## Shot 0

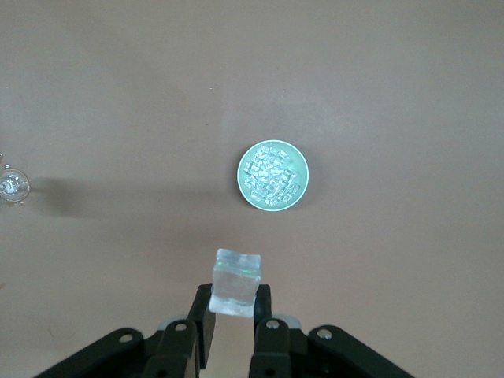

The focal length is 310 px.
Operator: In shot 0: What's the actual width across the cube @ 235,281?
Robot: around 23 mm
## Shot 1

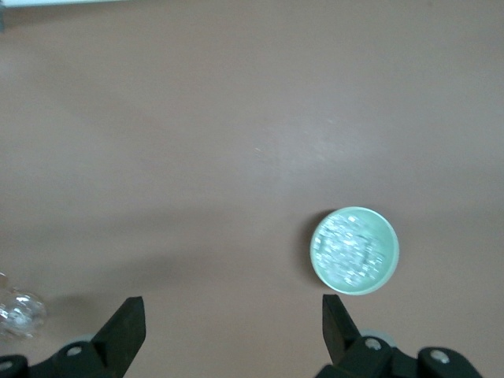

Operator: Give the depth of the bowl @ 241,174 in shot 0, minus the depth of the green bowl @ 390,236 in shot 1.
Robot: 118 mm
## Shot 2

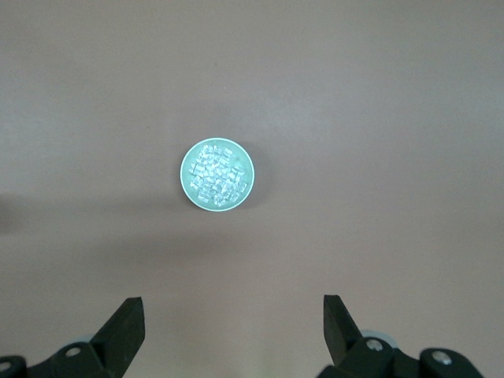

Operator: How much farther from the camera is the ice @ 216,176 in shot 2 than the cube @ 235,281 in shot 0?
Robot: 434 mm
